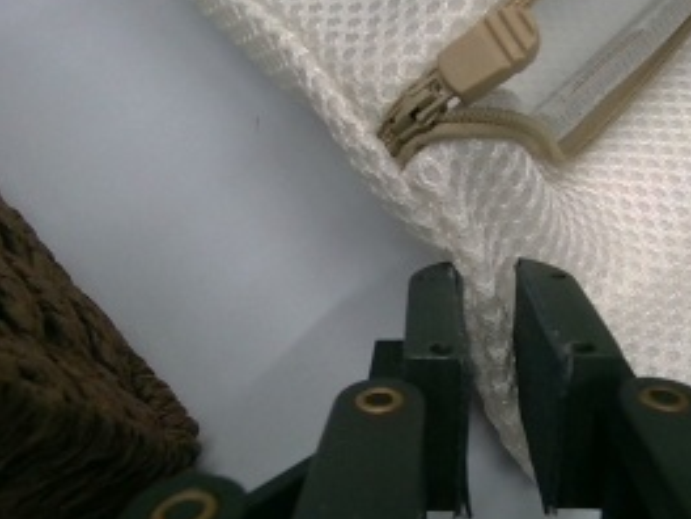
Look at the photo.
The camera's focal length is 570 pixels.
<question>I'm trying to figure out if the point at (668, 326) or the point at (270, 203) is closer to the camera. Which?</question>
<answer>The point at (668, 326).</answer>
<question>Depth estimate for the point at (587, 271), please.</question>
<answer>10.7 centimeters.</answer>
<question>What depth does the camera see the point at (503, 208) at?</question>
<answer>9.7 centimeters.</answer>
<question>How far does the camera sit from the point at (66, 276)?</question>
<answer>12.8 centimeters.</answer>
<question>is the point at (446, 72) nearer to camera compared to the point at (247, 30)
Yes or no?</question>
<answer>Yes.</answer>
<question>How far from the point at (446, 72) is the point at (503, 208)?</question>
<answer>2.5 centimeters.</answer>
